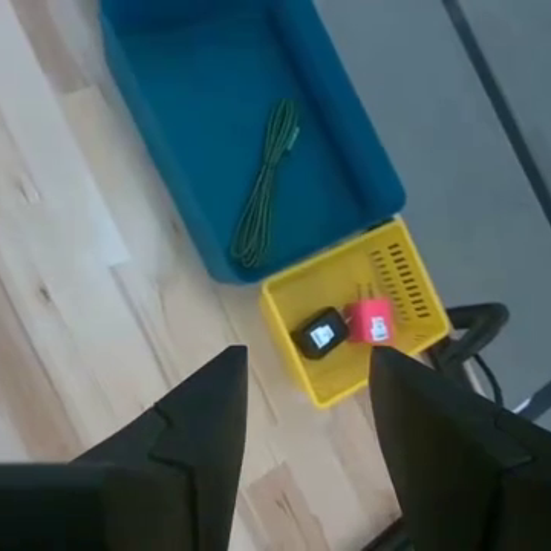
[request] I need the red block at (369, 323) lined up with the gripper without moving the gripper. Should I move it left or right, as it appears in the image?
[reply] left
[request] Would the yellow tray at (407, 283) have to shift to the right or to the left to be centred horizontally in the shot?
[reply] left
